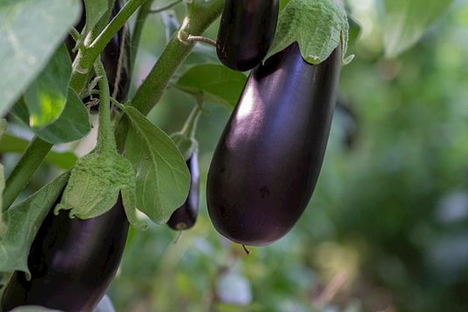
**Question:** Tell me the distance from the viewpoint to the eggplant at pixel (x=273, y=148). [centimeters] Round it.
**Answer:** The depth is 78cm.

**Question:** Report the depth value at pixel (x=279, y=64). [centimeters] Round it.
**Answer:** Estimated at 80cm.

**Question:** When you look at this picture and think about how far things are from the camera, which would you say is nearer, the broad green leaf at pixel (x=155, y=167) or pixel (x=18, y=28)?
**Answer:** Pixel (x=18, y=28) is closest.

**Question:** What's the distance to the green calyx with spines at pixel (x=101, y=171) from the camera position, in centimeters? Round it.
**Answer:** The depth is 79cm.

**Question:** Measure the green calyx with spines at pixel (x=101, y=171) to the eggplant at pixel (x=273, y=148), straight line. [centimeters] Round it.
**Answer:** ~12cm

**Question:** Let me know the depth of pixel (x=254, y=31). [centimeters] Round it.
**Answer:** I'd estimate 78cm.

